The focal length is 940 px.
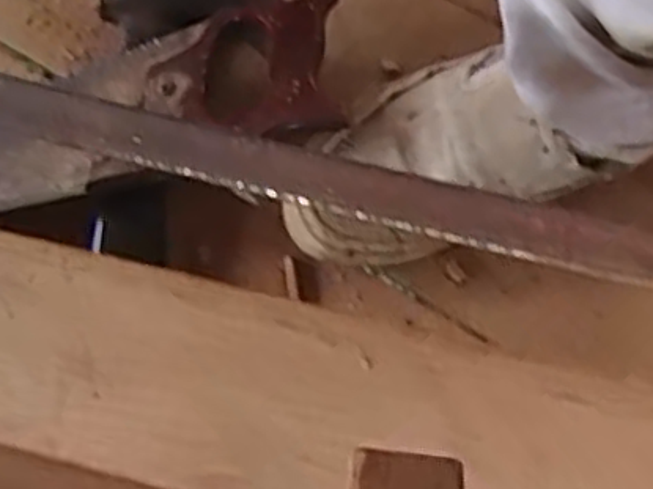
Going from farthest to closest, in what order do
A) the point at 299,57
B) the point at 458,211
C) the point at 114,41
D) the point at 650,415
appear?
the point at 114,41 → the point at 299,57 → the point at 458,211 → the point at 650,415

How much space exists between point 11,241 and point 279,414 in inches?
4.61

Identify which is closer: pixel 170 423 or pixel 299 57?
pixel 170 423

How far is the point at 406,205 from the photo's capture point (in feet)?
1.136

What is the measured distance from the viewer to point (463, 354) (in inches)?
12.60

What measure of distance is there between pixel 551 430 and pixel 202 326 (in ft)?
0.400

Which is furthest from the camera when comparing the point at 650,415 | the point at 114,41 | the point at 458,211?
the point at 114,41

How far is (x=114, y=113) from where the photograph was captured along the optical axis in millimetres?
366

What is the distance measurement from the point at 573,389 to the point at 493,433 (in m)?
0.030

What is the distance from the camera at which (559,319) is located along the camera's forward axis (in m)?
0.567

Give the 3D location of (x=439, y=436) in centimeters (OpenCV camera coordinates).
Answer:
(3.7, 6.2, 31.6)

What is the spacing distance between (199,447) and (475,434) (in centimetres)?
9.2

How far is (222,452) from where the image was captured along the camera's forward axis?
327mm

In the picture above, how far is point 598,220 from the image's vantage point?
330 mm

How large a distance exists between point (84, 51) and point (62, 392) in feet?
1.139

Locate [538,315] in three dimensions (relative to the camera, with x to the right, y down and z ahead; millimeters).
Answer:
(127, 41, 568)

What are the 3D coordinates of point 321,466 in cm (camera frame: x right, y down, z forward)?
(-0.1, 7.2, 32.1)

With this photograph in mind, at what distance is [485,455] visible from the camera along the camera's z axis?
31.5cm

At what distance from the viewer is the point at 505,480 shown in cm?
31.3

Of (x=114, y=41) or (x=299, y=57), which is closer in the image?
(x=299, y=57)

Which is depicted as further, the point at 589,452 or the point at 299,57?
the point at 299,57

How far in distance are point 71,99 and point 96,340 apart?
0.099 metres

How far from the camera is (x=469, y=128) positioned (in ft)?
1.790
